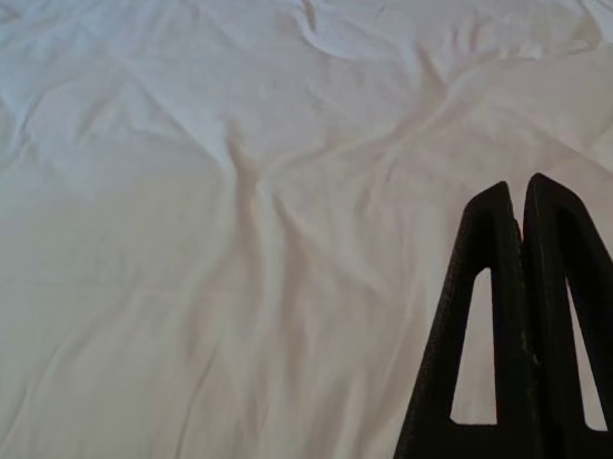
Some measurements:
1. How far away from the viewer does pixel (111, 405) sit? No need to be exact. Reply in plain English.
The estimated depth of pixel (111, 405) from the camera is 46 centimetres.
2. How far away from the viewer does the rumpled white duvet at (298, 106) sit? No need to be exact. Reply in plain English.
The estimated depth of the rumpled white duvet at (298, 106) from the camera is 65 centimetres.
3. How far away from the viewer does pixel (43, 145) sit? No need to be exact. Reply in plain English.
The estimated depth of pixel (43, 145) from the camera is 66 centimetres.
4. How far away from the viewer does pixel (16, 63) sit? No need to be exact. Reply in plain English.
The estimated depth of pixel (16, 63) from the camera is 77 centimetres.
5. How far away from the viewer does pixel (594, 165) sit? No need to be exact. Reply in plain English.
The estimated depth of pixel (594, 165) from the camera is 54 centimetres.
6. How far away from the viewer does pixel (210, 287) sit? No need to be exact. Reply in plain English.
The estimated depth of pixel (210, 287) from the camera is 51 centimetres.
